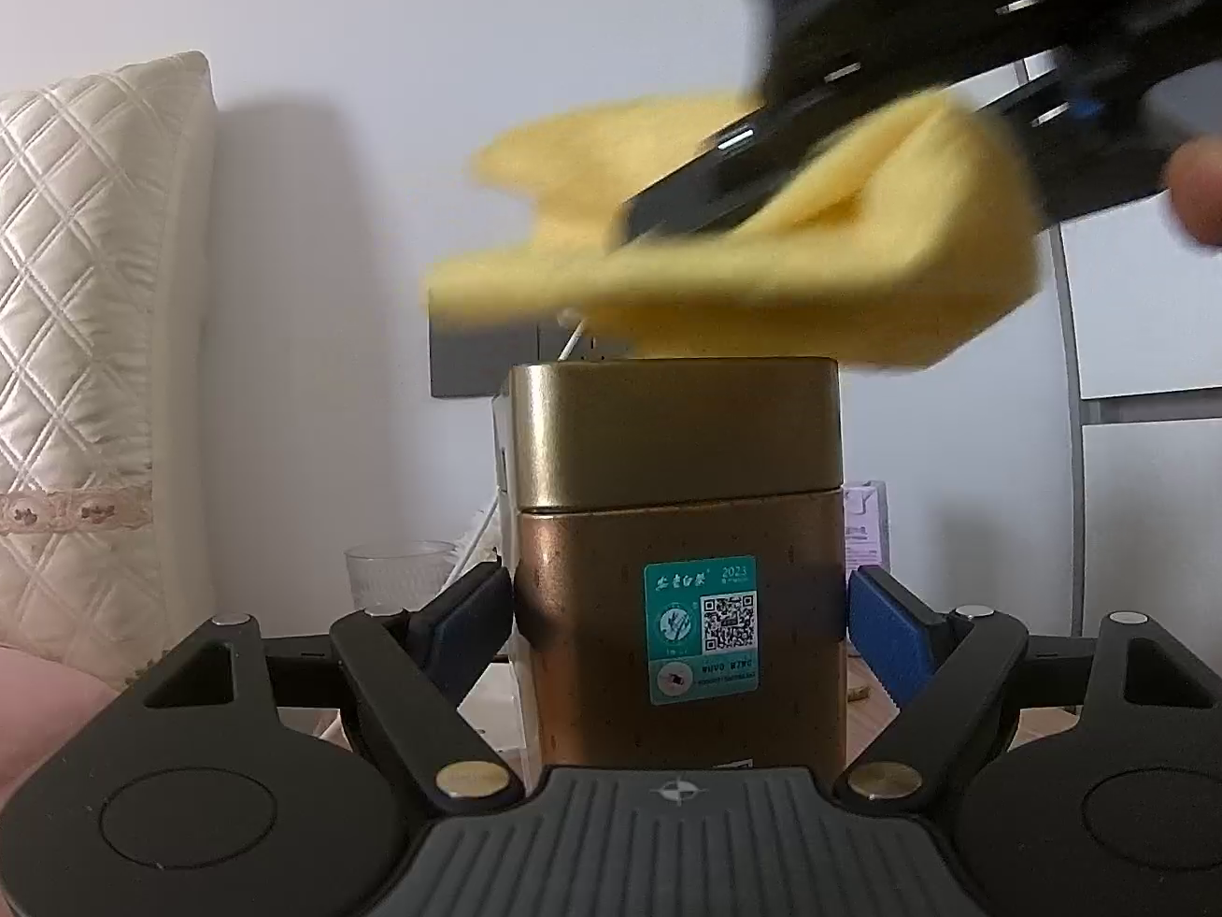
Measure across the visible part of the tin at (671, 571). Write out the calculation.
Real size ≈ 6.2 cm
Edge pixels: (513, 575), (843, 567)
Apparent size = √((843 - 513)² + (575 - 567)²) = 330 px
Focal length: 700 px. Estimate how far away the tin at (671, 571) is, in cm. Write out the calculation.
Distance = focal length × real size / apparent size = 700 × 6.2 / 330 = 13.2 cm
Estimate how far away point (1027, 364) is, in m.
0.610
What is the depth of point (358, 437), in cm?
54.8
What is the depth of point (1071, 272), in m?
0.557
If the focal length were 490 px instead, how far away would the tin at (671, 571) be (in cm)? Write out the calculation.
Distance = focal length × real size / apparent size = 490 × 6.2 / 330 = 9.2 cm
